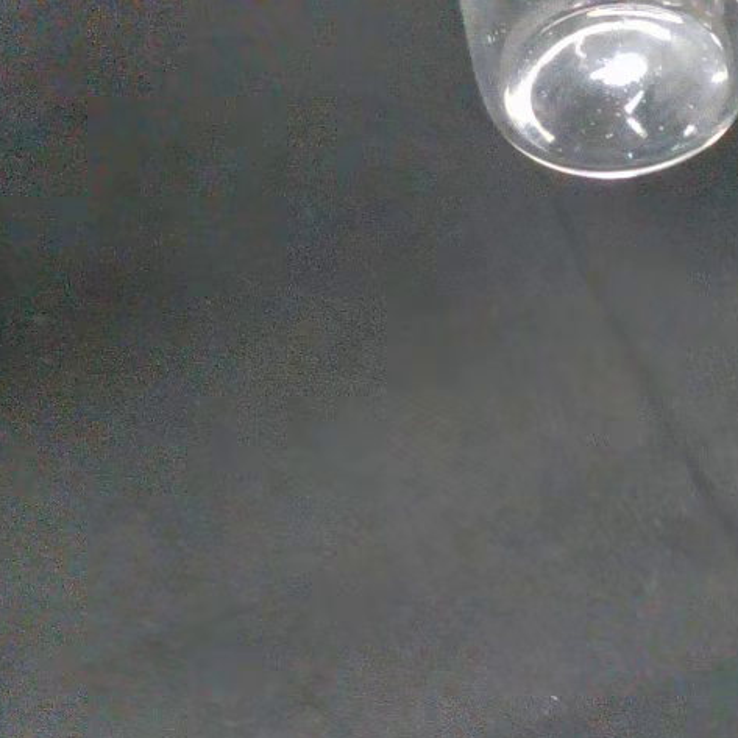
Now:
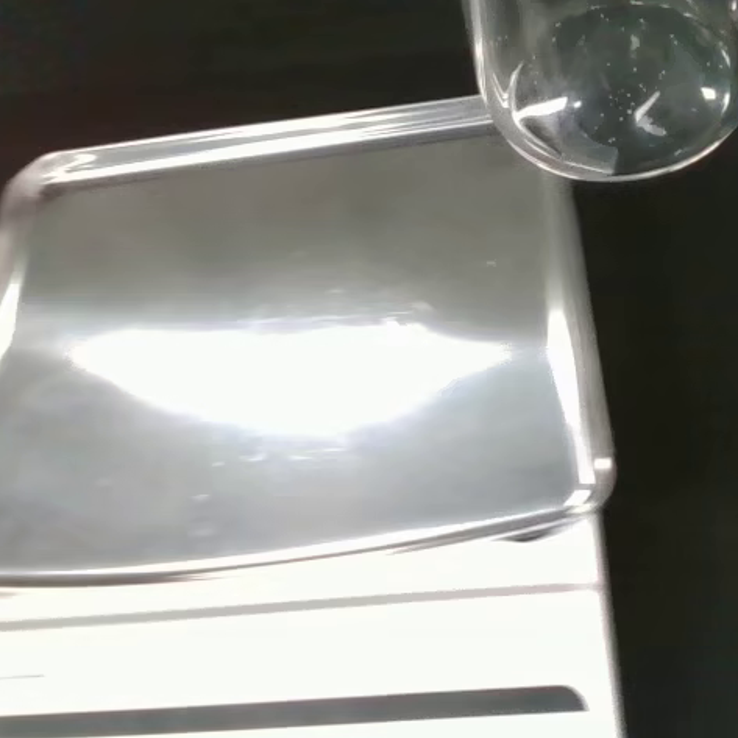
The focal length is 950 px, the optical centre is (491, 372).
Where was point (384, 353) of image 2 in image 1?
out of view
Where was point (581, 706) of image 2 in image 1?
out of view
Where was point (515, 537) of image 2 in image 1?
out of view
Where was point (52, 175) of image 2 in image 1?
out of view
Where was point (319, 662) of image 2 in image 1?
out of view
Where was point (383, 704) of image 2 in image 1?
out of view
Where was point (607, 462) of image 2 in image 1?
out of view
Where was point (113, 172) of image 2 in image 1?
out of view
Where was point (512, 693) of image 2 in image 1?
out of view
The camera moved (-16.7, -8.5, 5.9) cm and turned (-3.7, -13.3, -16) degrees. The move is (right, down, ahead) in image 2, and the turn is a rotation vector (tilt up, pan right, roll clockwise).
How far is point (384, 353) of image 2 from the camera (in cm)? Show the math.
In image 1: out of view, so can't triangulate
Depth: about 26.9 cm
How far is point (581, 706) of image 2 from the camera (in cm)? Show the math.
In image 1: out of view, so can't triangulate
Depth: about 21.8 cm
